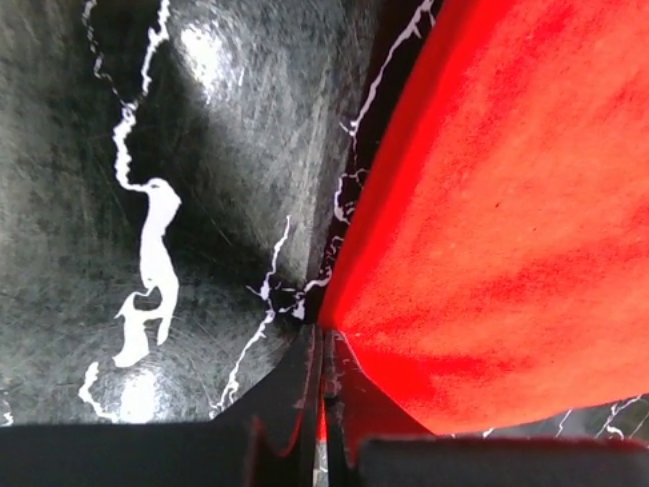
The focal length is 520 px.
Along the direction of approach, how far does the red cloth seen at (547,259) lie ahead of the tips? about 3.0 centimetres
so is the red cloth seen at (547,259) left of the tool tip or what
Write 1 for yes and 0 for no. 0
